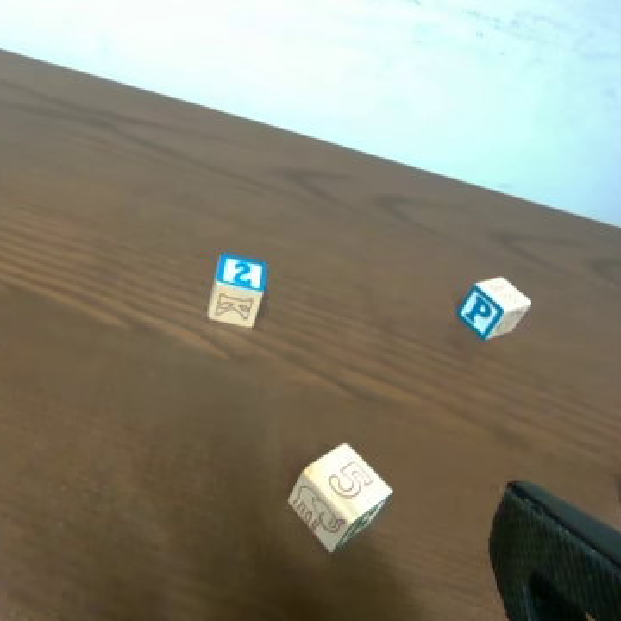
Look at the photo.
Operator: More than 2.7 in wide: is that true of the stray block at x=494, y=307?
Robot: no
